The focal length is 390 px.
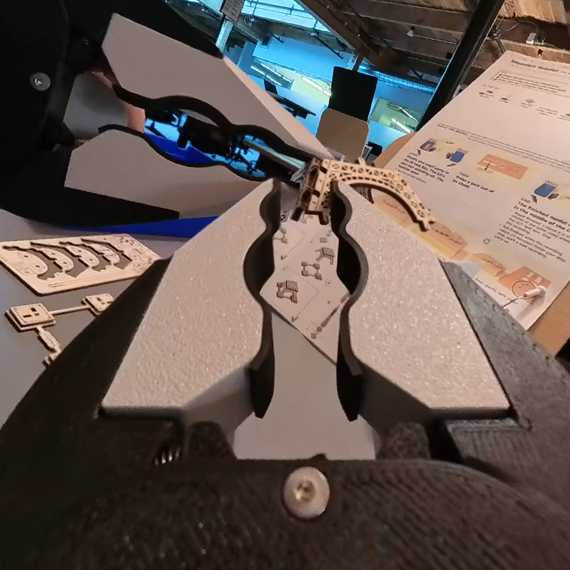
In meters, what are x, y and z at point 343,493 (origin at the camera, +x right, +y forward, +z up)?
(0.008, 0.055, -0.025)

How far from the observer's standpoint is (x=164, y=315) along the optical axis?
0.272ft

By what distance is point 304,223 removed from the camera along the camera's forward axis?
559mm

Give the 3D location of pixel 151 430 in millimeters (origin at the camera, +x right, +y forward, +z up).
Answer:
(-20, 66, -21)

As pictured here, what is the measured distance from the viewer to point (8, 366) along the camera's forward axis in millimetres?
279

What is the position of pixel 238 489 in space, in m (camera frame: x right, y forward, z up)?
(-0.006, 0.056, -0.025)

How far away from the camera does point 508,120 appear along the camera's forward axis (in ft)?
1.690

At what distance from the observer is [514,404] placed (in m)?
0.066

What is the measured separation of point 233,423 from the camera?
0.080m

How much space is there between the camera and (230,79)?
143 millimetres

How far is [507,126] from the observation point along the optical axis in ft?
1.671

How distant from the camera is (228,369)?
0.239ft
